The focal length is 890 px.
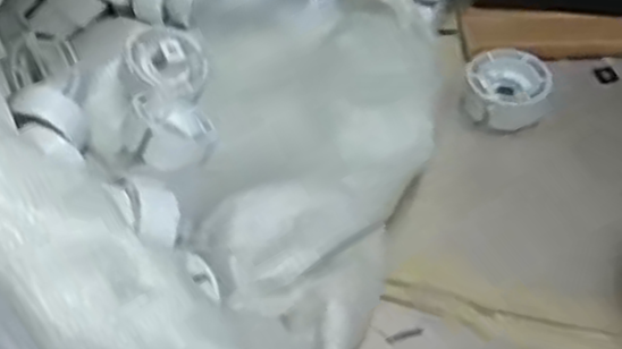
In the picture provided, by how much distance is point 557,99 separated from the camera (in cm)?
60.8

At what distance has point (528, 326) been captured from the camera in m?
0.496

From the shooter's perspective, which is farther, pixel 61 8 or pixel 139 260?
pixel 61 8

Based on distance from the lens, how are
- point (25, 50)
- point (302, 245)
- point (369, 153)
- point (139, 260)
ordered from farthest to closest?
point (25, 50), point (369, 153), point (302, 245), point (139, 260)

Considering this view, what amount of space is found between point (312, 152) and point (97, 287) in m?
0.213

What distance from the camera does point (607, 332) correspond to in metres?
0.484

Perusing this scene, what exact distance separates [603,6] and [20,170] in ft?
1.638

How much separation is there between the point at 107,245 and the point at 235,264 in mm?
98

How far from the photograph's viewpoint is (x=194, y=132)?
0.557 m

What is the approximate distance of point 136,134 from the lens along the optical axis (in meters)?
0.527

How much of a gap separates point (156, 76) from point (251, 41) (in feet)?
0.293

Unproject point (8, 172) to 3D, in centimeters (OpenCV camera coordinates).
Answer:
(-12.4, -0.1, 35.8)

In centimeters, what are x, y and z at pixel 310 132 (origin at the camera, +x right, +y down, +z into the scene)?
(-0.1, -2.6, 55.6)

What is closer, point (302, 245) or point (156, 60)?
point (302, 245)

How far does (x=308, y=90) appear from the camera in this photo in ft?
1.916

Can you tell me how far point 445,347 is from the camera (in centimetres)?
49.0

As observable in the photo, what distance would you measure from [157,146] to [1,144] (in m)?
0.166

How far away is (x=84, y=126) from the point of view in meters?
0.552

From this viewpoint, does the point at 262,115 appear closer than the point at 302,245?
No

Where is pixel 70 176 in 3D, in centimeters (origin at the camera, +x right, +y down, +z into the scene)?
(-10.2, 0.1, 37.4)

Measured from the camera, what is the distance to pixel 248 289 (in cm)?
42.8

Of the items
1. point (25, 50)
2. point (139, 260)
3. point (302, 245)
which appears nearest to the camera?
point (139, 260)

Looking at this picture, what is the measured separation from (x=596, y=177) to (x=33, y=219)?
40.1 cm
